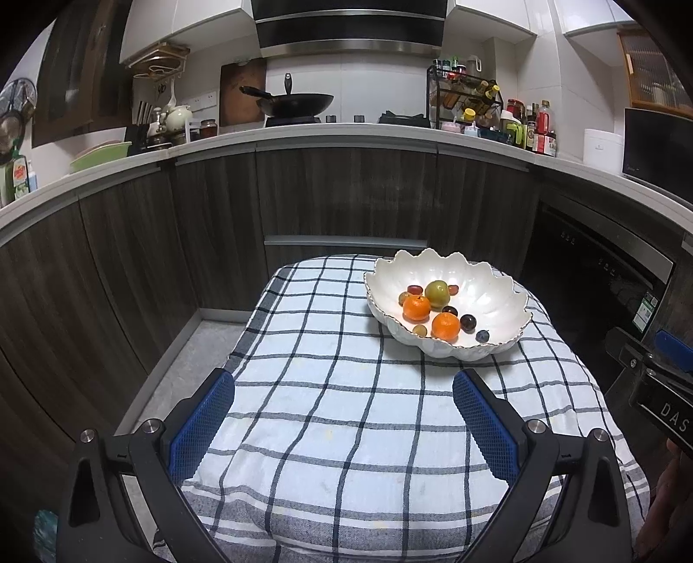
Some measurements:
Prompt: I want to know how far the point at <260, 473> is from the camera.
A. 0.150 m
B. 0.212 m
Response: B. 0.212 m

Prompt: What's the distance between the point at <309, 142> and the point at <527, 273>?
A. 0.500 m
B. 0.893 m
C. 0.280 m
D. 0.157 m
Response: B. 0.893 m

Prompt: Range to the point at <567, 234>?
A. 0.296 m
B. 0.578 m
Response: B. 0.578 m

Prompt: Estimate the distance between the camera and the point at <527, 273>.
A. 0.822 m
B. 1.403 m
Response: A. 0.822 m

Prompt: i need the depth for the point at <489, 220>
A. 0.388 m
B. 0.817 m
Response: B. 0.817 m

Prompt: How far off is the point at <170, 202> from whoever took this picture?
A. 0.510 m
B. 0.825 m
Response: B. 0.825 m

Prompt: Range to the point at <309, 142>?
A. 2.278 m
B. 0.415 m
C. 0.732 m
D. 1.291 m
Response: C. 0.732 m

Prompt: Roughly how far is the point at <497, 444> from the point at <567, 234> in the actual scene?
A. 0.510 m
B. 0.843 m
Response: B. 0.843 m

